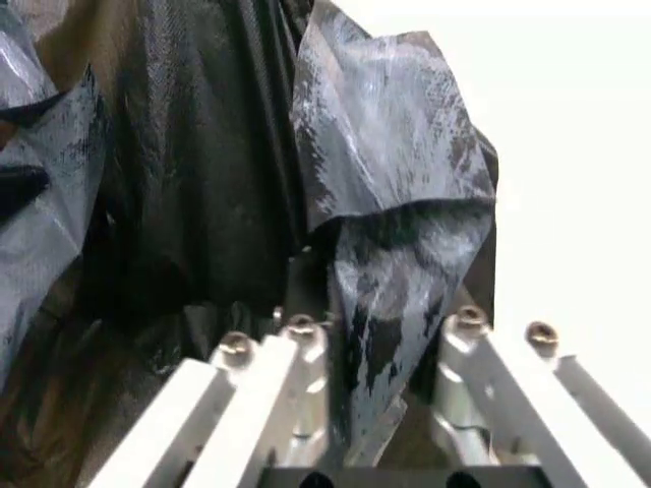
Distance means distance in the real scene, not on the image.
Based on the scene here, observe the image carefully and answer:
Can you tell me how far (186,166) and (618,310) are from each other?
0.936ft

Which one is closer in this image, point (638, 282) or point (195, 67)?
point (195, 67)

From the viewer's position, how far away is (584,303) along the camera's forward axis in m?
0.227

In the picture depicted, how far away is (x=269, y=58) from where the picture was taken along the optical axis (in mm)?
160

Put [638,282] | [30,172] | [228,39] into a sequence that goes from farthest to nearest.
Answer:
[638,282], [228,39], [30,172]

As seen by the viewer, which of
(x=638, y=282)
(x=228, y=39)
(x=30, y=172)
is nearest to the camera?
(x=30, y=172)

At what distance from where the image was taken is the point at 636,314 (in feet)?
0.720

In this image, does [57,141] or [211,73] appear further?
[211,73]

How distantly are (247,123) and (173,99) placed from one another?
37 millimetres

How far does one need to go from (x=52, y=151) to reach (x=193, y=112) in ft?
0.203

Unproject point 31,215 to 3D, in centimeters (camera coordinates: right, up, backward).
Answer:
(-10.4, 0.8, -11.7)

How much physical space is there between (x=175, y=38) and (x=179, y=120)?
0.096 ft

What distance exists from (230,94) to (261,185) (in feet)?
0.124

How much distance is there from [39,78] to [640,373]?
1.201 ft

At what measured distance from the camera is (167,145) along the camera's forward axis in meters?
0.169

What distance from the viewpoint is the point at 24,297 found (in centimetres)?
11.7

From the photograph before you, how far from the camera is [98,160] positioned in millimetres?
138

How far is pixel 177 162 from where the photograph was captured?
0.562 feet

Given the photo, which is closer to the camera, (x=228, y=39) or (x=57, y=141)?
(x=57, y=141)

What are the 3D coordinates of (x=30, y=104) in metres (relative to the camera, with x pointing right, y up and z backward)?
(-0.108, 0.040, -0.121)

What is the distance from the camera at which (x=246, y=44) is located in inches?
6.27

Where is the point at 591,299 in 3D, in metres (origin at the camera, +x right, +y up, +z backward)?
(0.187, -0.028, -0.226)

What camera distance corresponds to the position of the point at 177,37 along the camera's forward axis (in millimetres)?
160
